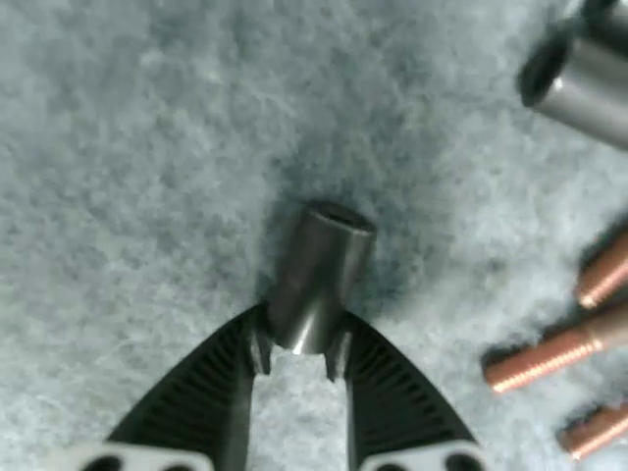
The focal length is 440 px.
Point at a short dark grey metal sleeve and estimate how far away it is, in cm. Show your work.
Position in the image: (332, 237)
Endpoints: (288, 349), (346, 208)
Apparent size = √((346 - 288)² + (349 - 208)²) = 152 px
Real size ≈ 3.6 cm
Distance = focal length × real size / apparent size = 440 × 3.6 / 152 = 10.4 cm
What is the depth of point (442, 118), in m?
0.102
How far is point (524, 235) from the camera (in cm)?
11.0
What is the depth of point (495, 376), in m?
0.118
